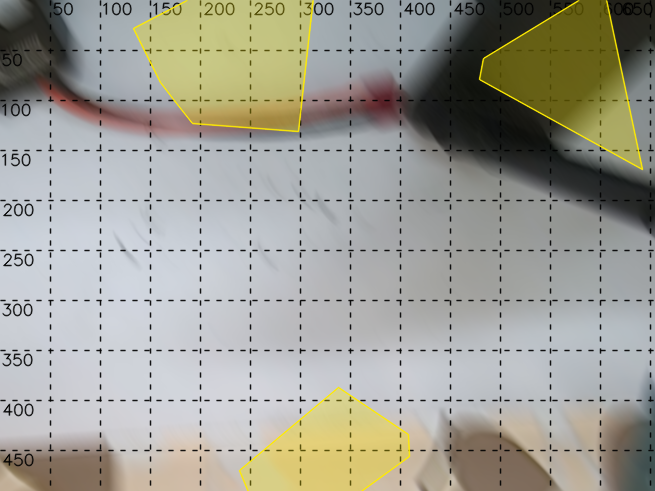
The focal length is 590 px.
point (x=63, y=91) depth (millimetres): 207
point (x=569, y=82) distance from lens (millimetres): 270
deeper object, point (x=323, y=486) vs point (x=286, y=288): point (x=323, y=486)
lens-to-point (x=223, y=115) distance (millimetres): 241
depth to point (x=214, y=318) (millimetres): 334
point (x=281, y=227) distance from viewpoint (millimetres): 296
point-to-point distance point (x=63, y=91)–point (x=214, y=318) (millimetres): 161
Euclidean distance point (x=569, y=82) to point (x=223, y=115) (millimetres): 134
